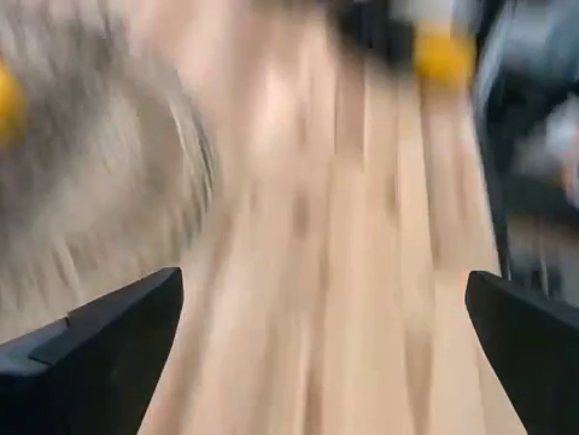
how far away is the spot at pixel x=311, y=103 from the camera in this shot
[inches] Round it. 20 inches
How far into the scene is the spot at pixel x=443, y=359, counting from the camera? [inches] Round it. 15 inches
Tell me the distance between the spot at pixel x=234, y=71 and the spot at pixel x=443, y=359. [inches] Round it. 16 inches
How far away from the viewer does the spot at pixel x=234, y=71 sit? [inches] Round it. 19 inches
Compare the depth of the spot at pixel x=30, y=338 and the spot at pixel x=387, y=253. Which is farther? the spot at pixel x=387, y=253
